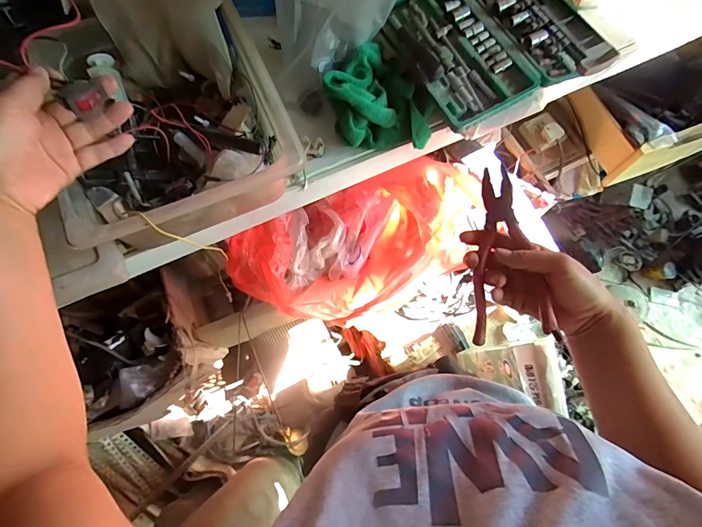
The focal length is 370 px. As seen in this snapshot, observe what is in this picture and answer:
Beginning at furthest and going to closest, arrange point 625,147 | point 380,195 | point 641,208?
point 641,208, point 625,147, point 380,195

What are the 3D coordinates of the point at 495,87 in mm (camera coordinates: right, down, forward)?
(180, -219, 466)

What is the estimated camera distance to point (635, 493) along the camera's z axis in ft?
0.721

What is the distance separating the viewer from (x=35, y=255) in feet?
0.942

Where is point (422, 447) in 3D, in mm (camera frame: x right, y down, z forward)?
(51, 132, 269)

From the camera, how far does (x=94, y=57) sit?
0.488 metres

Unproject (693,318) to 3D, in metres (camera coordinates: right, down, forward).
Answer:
(1.320, 0.211, 1.444)

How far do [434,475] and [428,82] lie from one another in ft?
1.431

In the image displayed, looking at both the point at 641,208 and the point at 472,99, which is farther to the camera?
the point at 641,208

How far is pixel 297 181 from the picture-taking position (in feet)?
1.678

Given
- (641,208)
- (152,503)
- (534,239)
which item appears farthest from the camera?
(641,208)

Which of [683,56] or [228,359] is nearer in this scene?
[683,56]

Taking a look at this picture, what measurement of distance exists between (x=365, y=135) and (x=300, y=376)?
3.080 ft

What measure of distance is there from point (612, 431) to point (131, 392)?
68.3 cm

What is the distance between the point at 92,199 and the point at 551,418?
1.656 ft

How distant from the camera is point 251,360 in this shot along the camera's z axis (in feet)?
4.188

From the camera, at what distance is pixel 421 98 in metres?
0.527

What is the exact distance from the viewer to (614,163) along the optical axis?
94.2cm

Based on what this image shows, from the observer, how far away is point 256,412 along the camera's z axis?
1.289 metres

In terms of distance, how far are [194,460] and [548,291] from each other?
124.0cm

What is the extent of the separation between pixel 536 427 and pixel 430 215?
430mm

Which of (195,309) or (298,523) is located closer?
(298,523)

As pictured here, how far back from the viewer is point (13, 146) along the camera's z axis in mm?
267
